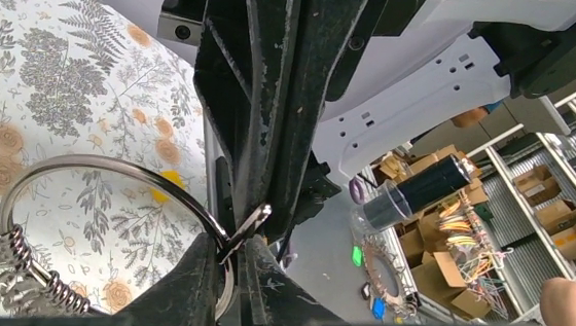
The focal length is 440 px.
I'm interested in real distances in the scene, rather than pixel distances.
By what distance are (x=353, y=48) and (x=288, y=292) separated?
11.0cm

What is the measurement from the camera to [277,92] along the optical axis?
0.381 ft

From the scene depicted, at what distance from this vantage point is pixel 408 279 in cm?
95.6

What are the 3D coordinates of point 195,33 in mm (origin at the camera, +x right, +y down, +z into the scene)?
(-36, -50, 171)

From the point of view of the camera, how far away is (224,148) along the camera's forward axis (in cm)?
14.3

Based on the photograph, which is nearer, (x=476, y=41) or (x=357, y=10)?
(x=357, y=10)

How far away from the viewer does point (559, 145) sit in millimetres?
4020

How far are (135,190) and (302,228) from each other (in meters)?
0.32

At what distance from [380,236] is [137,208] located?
616 millimetres

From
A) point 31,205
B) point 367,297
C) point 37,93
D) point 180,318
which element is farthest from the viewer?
point 367,297

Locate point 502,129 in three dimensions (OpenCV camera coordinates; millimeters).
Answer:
(1936, -301, 4277)

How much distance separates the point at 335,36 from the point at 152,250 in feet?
1.20

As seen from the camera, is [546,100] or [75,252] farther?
[546,100]

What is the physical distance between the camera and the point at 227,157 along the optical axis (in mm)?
140

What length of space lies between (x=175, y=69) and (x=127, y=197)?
0.968 feet

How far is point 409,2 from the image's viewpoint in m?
0.26

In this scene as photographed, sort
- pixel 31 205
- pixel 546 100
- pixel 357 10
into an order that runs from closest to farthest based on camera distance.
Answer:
pixel 357 10, pixel 31 205, pixel 546 100

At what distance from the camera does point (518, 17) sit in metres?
0.36

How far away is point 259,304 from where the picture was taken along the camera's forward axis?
0.266 feet

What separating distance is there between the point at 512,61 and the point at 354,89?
0.42 metres

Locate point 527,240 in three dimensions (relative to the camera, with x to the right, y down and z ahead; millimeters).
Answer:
(1989, 654, 3897)

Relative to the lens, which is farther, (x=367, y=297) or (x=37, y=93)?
(x=367, y=297)

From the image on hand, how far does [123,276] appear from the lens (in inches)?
15.20
